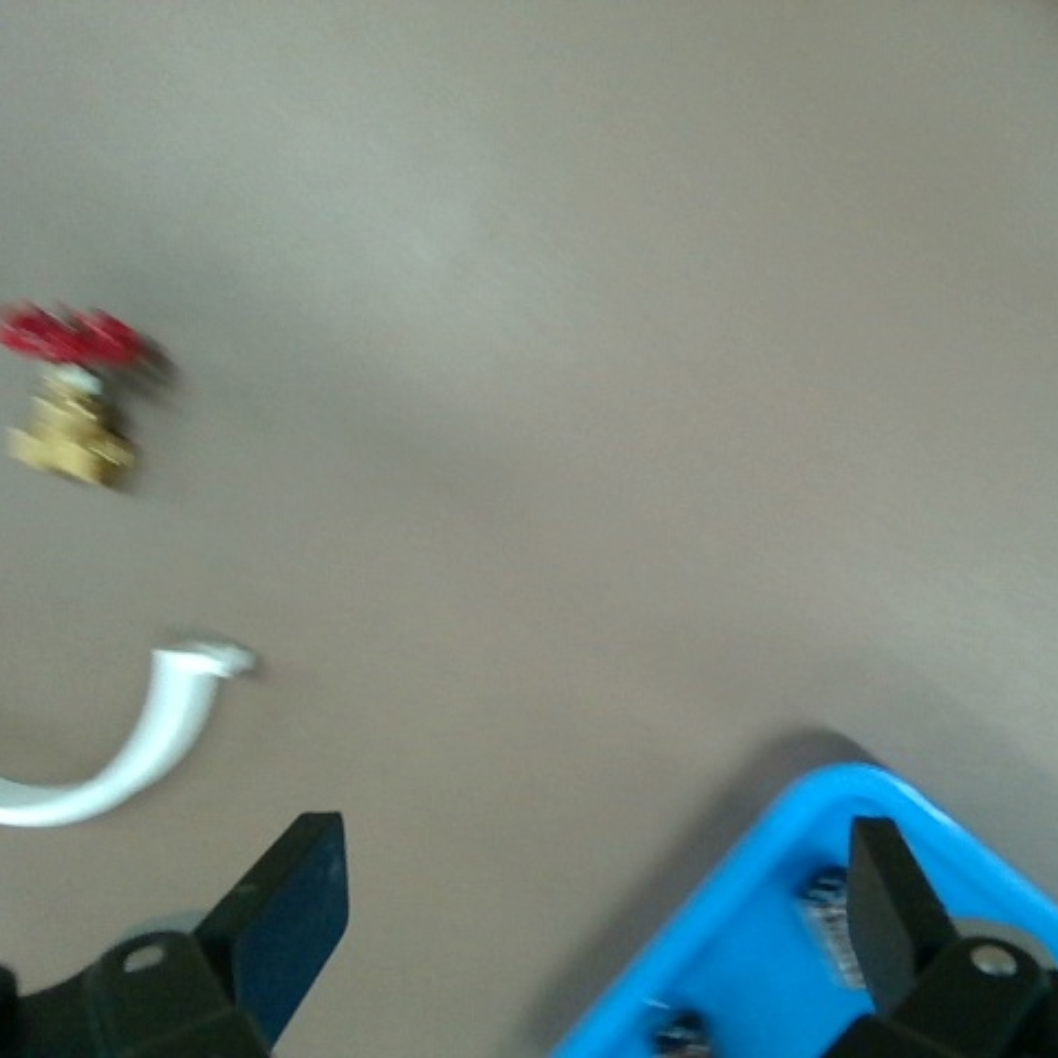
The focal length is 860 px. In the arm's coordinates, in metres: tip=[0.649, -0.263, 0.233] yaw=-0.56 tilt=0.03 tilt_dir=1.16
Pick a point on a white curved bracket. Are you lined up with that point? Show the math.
White curved bracket: at (142, 761)
Spot straight below the gripper: (632, 641)
Gap right in the image ~ -0.226 m
Gap up in the image ~ -0.050 m
Image right, in the arm's axes = (cos(yaw), sin(yaw)) = (cos(-0.56), sin(-0.56)) = (0.847, -0.531)
Image up, in the arm's axes = (-sin(yaw), cos(yaw)) = (0.531, 0.847)
Move = gap right * image right + gap up * image up = -0.226 * (0.847, -0.531) + (-0.050) * (0.531, 0.847) = (-0.218, 0.078) m
Target = tip + move = (0.649, -0.263) + (-0.218, 0.078) = (0.431, -0.185) m
Distance to move = sqrt((-0.218)**2 + 0.078**2) = 0.232 m
Lined up (within 0.02 m)? 0.232 >= 0.02, so no
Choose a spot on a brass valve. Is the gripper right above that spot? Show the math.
Brass valve: at (73, 408)
Spot straight below the gripper: (632, 641)
Gap right in the image ~ -0.244 m
Gap up in the image ~ 0.111 m
Image right, in the arm's axes = (cos(yaw), sin(yaw)) = (cos(-0.56), sin(-0.56)) = (0.847, -0.531)
Image up, in the arm's axes = (-sin(yaw), cos(yaw)) = (0.531, 0.847)
Move = gap right * image right + gap up * image up = -0.244 * (0.847, -0.531) + 0.111 * (0.531, 0.847) = (-0.148, 0.224) m
Target = tip + move = (0.649, -0.263) + (-0.148, 0.224) = (0.501, -0.039) m
Distance to move = sqrt((-0.148)**2 + 0.224**2) = 0.268 m
Lined up (within 0.02 m)? 0.268 >= 0.02, so no
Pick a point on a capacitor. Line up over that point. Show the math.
Capacitor: at (825, 931)
Spot straight below the gripper: (632, 641)
Gap right in the image ~ 0.085 m
Gap up in the image ~ -0.131 m
Image right, in the arm's axes = (cos(yaw), sin(yaw)) = (cos(-0.56), sin(-0.56)) = (0.847, -0.531)
Image up, in the arm's axes = (-sin(yaw), cos(yaw)) = (0.531, 0.847)
Move = gap right * image right + gap up * image up = 0.085 * (0.847, -0.531) + (-0.131) * (0.531, 0.847) = (0.002, -0.156) m
Target = tip + move = (0.649, -0.263) + (0.002, -0.156) = (0.651, -0.419) m
Distance to move = sqrt(0.002**2 + (-0.156)**2) = 0.156 m
Lined up before the move (within 0.02 m)? 0.156 >= 0.02, so no
